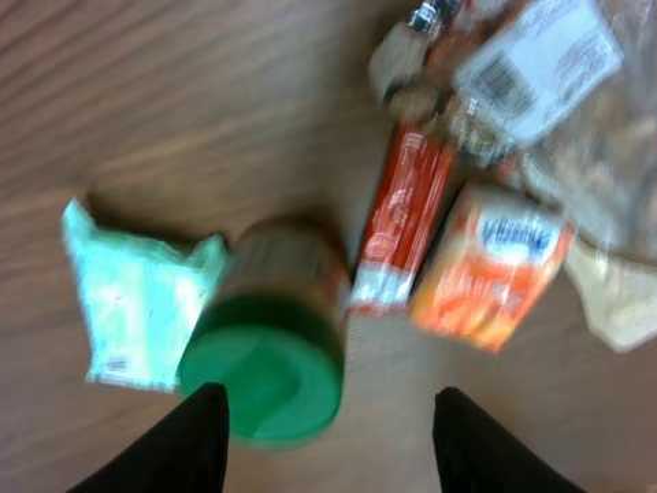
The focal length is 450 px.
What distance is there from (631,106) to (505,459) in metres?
0.159

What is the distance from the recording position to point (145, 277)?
0.222m

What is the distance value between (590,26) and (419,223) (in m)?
0.101

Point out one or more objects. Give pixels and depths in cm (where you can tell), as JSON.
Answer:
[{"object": "white label", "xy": [538, 62], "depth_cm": 14.9}, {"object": "crumpled clear bag", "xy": [654, 152]}, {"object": "orange packet", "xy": [490, 267], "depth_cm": 20.1}, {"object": "jar", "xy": [264, 362], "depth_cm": 16.6}, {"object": "red-and-white stick pack", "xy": [401, 221], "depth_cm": 21.3}, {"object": "pale green sachet", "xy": [136, 293], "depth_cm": 22.9}]

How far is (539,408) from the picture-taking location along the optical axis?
11.26 inches

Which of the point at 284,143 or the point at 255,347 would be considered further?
the point at 284,143

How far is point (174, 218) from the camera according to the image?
234mm

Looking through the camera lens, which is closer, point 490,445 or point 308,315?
point 490,445

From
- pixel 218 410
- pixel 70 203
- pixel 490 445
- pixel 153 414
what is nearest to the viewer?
pixel 490 445

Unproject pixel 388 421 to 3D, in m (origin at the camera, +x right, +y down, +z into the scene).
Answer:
(0.041, 0.120, 0.304)

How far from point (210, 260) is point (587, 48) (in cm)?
18.6

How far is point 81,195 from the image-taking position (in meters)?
0.231

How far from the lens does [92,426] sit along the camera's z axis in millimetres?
333

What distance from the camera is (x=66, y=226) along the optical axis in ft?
0.721

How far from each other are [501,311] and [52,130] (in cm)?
23.4

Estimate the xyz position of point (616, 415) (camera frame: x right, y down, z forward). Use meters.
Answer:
(0.188, 0.110, 0.284)

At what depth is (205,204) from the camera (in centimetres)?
22.8

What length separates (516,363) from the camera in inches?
10.55
